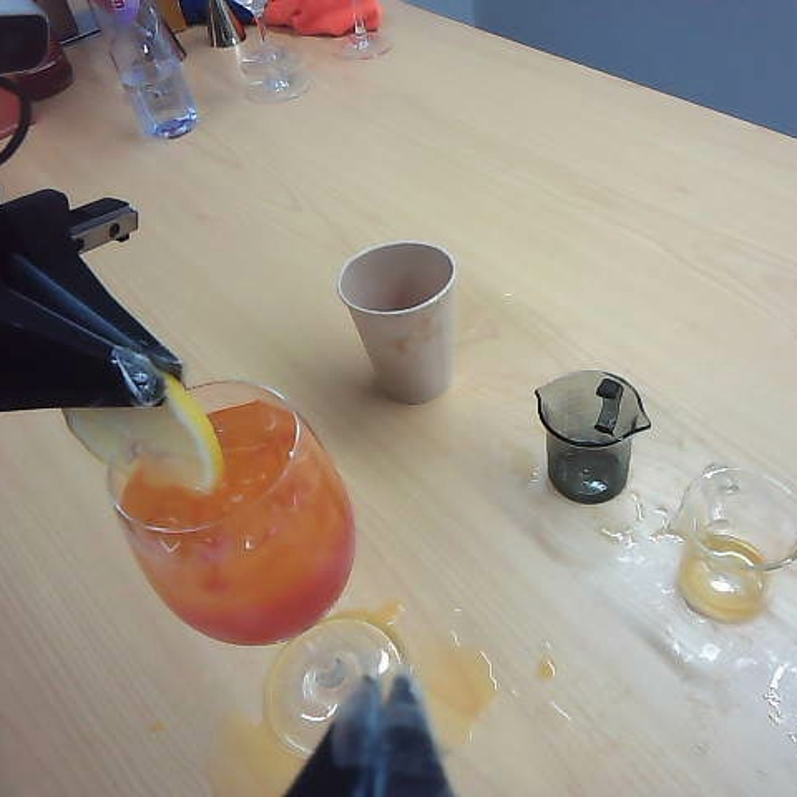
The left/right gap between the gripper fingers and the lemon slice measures 9 cm left.
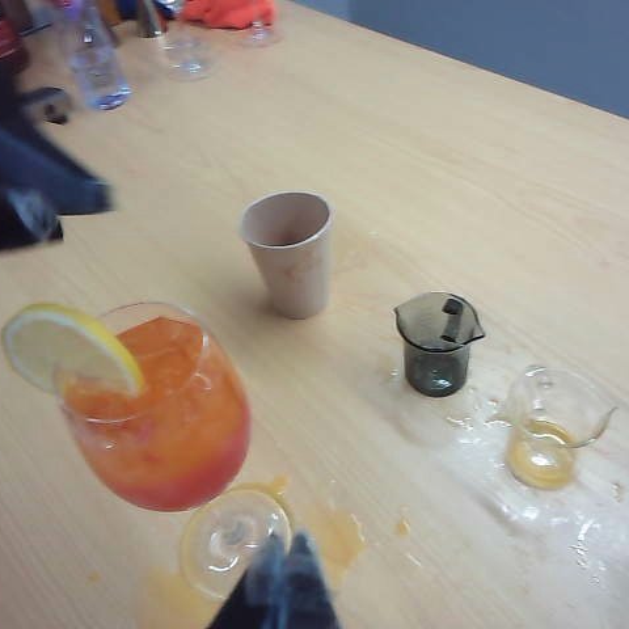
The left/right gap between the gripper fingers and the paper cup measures 5 cm left.
